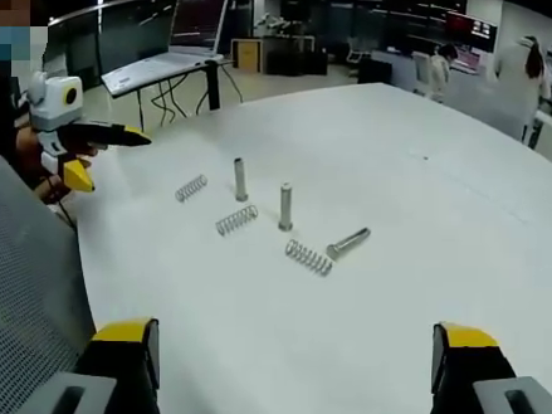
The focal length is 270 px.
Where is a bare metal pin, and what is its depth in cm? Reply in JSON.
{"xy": [337, 249], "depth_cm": 28.3}
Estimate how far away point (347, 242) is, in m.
0.292
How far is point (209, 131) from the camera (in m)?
0.543
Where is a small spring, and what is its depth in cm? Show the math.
Position in the image: (298, 252)
Edge pixels: (286, 245), (330, 270)
Size in pixels = √((330 - 286)² + (270 - 245)²) = 51 px
Real size ≈ 5.6 cm
Distance from the camera = focal length × real size / size in pixels = 270 × 5.6 / 51 = 29.6 cm
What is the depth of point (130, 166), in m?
0.425
